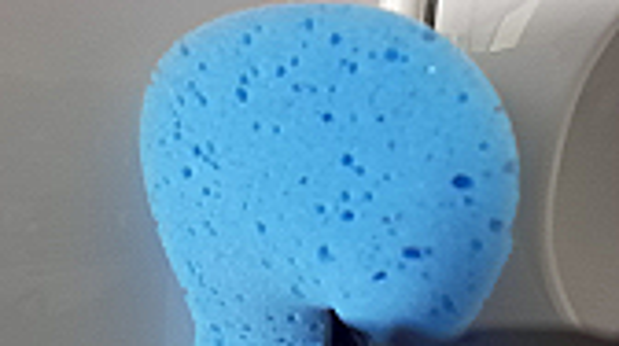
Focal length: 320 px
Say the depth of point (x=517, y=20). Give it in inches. Depth: 5.7 inches.
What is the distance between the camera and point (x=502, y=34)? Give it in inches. Close to 5.8 inches.
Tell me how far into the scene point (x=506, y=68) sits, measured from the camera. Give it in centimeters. Roughly 14.9 centimeters.
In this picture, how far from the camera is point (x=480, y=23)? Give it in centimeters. About 15.1 centimeters.
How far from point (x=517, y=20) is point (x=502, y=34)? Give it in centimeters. About 0.8 centimeters.
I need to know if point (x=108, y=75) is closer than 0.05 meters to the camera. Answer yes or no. no
